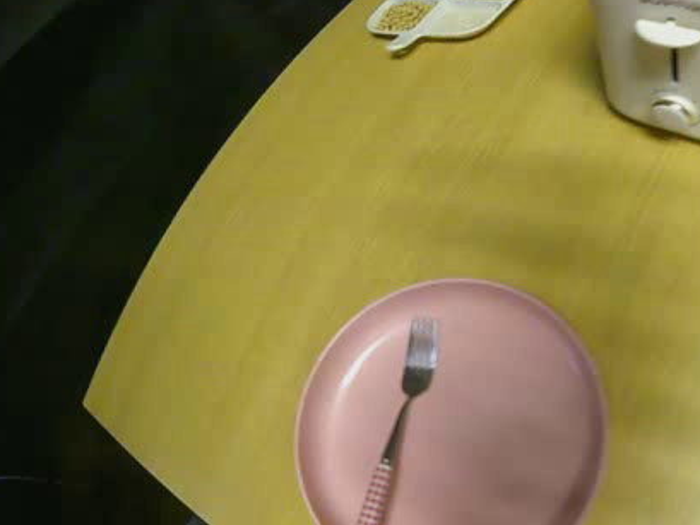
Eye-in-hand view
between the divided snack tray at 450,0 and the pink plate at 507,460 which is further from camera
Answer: The divided snack tray
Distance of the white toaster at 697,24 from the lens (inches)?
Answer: 9.6 in
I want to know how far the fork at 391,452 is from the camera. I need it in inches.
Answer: 13.3 in
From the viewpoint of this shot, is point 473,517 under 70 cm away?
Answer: Yes
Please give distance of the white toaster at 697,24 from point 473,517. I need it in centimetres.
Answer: 35.9 cm
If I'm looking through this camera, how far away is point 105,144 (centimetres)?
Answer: 88.8 cm
